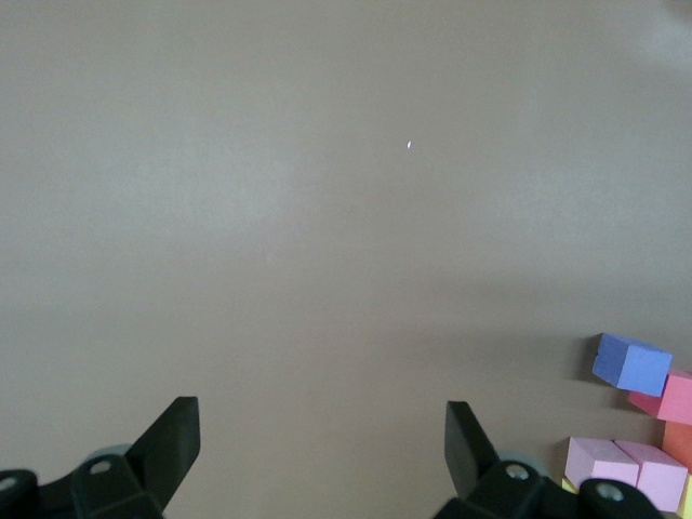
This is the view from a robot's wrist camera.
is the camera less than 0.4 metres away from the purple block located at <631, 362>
No
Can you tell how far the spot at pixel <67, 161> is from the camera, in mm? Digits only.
582
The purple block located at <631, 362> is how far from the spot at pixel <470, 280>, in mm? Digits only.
225
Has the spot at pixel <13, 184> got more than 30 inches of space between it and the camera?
No
